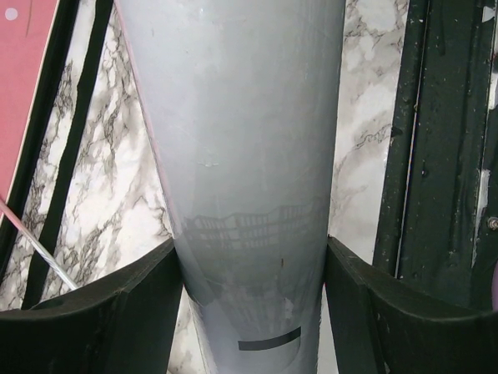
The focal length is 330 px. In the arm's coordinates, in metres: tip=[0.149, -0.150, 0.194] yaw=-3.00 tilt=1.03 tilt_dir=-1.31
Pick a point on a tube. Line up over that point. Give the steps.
Tube: at (238, 75)
Where the gripper would land: (255, 245)
Offset right in the image ≈ 0.013 m (measured parallel to the ground, though from here the point appears left of the landing spot)
Offset up in the image ≈ 0.040 m
Image right, in the arm's axes = (cos(yaw), sin(yaw)) = (cos(-3.00), sin(-3.00)) = (-0.990, -0.141)
Image up, in the arm's axes = (-sin(yaw), cos(yaw)) = (0.141, -0.990)
Move = offset right × image right + offset up × image up = 0.013 × (-0.990, -0.141) + 0.040 × (0.141, -0.990) = (-0.007, -0.041) m
Goal = tip + move = (0.149, -0.150) + (-0.007, -0.041) = (0.142, -0.191) m
Distance to move = √((-0.007)² + (-0.041)²) = 0.042 m
Lined up to begin with (within 0.02 m)? 0.042 ≥ 0.02, so no
